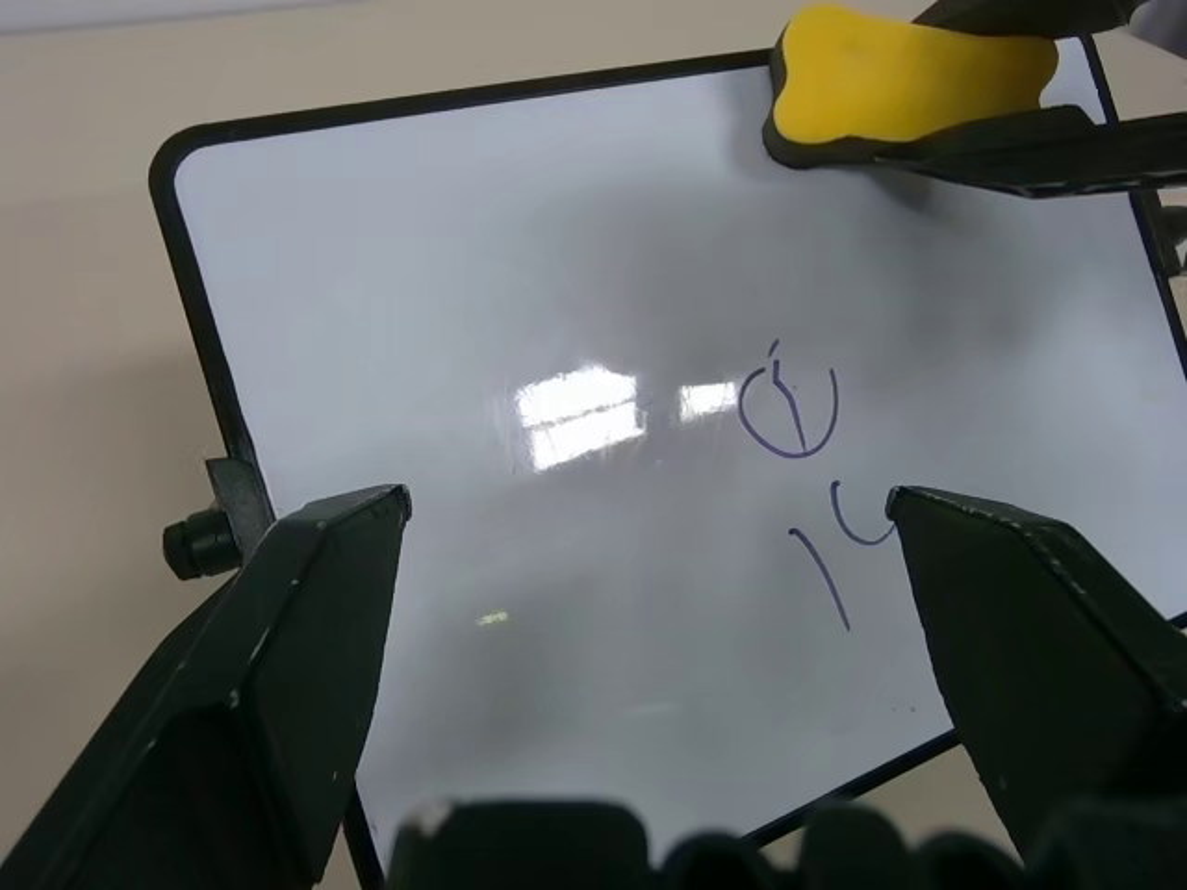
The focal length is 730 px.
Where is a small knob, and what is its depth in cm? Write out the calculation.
Location: (195, 542)
Opposite edges: (165, 560), (233, 533)
Apparent size = √((233 - 165)² + (560 - 533)²) = 73 px
True size ≈ 1.5 cm
Distance from the camera = focal length · true size / apparent size = 730 · 1.5 / 73 = 15.0 cm
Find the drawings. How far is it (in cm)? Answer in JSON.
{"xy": [792, 405], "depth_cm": 19.8}
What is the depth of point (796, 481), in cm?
19.7
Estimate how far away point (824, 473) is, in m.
0.200
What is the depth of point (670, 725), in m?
0.181
